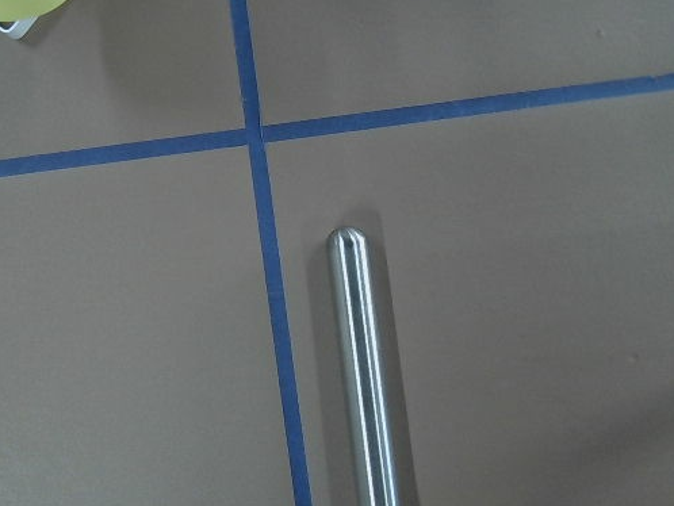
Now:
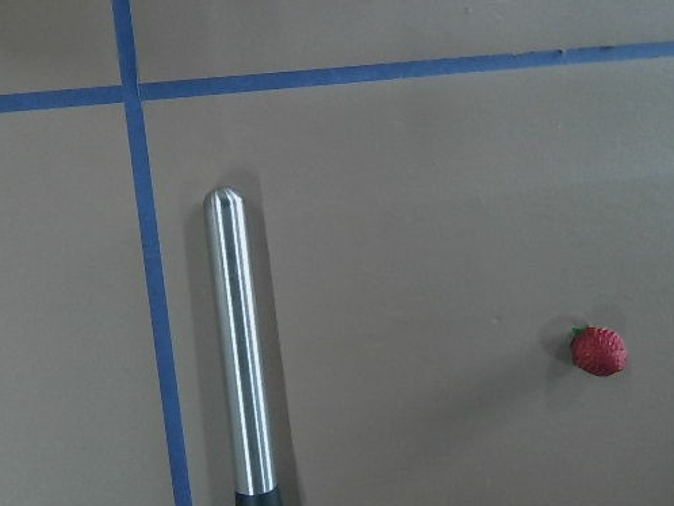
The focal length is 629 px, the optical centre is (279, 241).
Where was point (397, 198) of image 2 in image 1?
[525, 232]
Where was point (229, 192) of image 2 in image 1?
[352, 233]
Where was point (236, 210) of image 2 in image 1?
[359, 250]
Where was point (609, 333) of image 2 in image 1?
out of view
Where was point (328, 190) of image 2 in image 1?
[451, 225]
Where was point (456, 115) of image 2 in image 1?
[589, 144]
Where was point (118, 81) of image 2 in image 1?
[242, 125]
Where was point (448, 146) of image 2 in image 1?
[580, 177]
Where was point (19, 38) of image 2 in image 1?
[149, 88]
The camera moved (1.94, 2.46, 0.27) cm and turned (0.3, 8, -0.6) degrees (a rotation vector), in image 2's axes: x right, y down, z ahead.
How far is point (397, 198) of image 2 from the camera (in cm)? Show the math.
Same point in image 1: (525, 232)
Lens distortion: small
Corrected for the turn = (525, 232) rotated by (-0.3, -8, 0.6) degrees = (428, 238)
Shift in y = 238 - 198 = 40 px
Pixels from centre = 238 - 241 = -3 px
Depth = (focal length × move down - pixels from centre × move ahead) / shift = (629 × 2.46 - (-3) × 0.27) / 40 = (1547.34 - (-0.81)) / 40 = 1548.15 / 40 = 38.7 cm
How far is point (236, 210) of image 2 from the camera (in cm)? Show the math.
Same point in image 1: (359, 250)
Lens distortion: small
Corrected for the turn = (359, 250) rotated by (-0.3, -8, 0.6) degrees = (271, 254)
Shift in y = 254 - 210 = 44 px
Pixels from centre = 254 - 241 = 13 px
Depth = (focal length × move down - pixels from centre × move ahead) / shift = (629 × 2.46 - 13 × 0.27) / 44 = (1547.34 - 3.51) / 44 = 1543.83 / 44 = 35.1 cm
